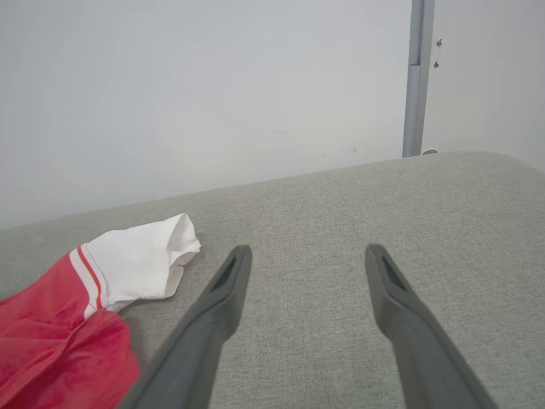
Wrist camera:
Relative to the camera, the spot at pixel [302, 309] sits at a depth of 23.0 cm.
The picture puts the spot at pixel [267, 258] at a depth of 28.4 cm.
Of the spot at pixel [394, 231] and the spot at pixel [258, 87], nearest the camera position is the spot at pixel [394, 231].
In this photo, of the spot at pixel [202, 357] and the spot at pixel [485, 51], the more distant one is the spot at pixel [485, 51].
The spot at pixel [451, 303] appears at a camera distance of 20.5 cm.
